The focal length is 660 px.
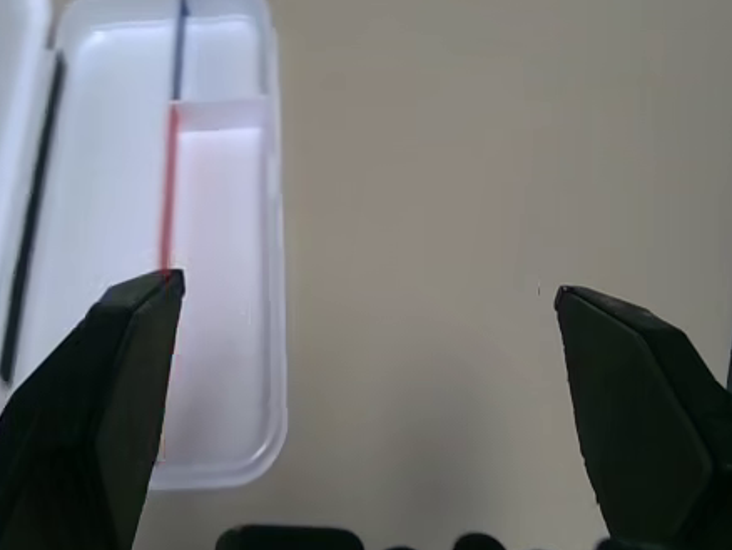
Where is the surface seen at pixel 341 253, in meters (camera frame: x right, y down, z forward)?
(-0.009, -0.007, 0.226)

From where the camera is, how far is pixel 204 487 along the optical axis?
0.19 meters

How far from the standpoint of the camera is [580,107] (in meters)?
0.26

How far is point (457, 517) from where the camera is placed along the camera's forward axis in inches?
7.44

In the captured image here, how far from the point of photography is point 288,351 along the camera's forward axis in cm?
20.9

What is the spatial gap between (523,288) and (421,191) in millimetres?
50

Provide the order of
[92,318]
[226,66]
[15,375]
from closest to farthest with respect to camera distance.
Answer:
[92,318] → [15,375] → [226,66]

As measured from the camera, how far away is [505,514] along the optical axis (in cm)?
19.0

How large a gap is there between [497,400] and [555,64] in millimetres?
146

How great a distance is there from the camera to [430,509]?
0.622 feet

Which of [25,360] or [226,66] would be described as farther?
[226,66]

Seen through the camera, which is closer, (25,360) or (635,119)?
(25,360)

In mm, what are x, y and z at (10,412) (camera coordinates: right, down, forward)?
(-43, 17, 77)

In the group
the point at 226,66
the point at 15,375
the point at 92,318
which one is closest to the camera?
the point at 92,318

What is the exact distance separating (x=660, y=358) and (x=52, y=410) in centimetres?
8.0

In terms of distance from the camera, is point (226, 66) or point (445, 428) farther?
point (226, 66)

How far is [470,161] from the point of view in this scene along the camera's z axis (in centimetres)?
24.8

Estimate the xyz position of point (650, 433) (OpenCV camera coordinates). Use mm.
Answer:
(39, 22, 91)

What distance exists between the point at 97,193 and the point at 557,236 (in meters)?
0.16

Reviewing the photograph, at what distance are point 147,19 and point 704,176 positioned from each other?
227 mm

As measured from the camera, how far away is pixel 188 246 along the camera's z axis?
0.722 feet

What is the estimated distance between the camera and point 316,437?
0.20m
